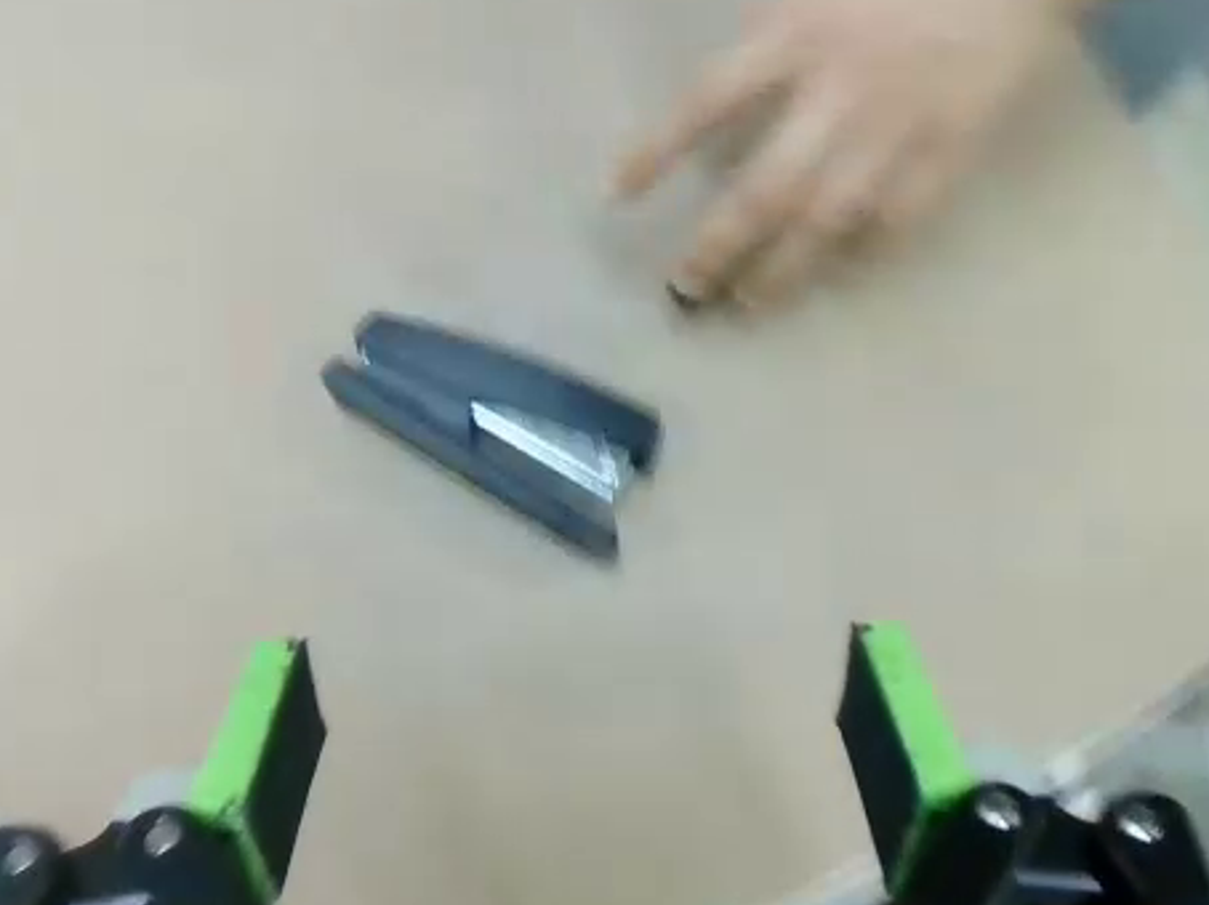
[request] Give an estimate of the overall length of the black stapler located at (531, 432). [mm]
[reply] Around 106 millimetres.
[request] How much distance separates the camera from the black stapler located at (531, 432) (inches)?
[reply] Around 13.2 inches.
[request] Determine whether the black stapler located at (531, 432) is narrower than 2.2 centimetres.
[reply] No.
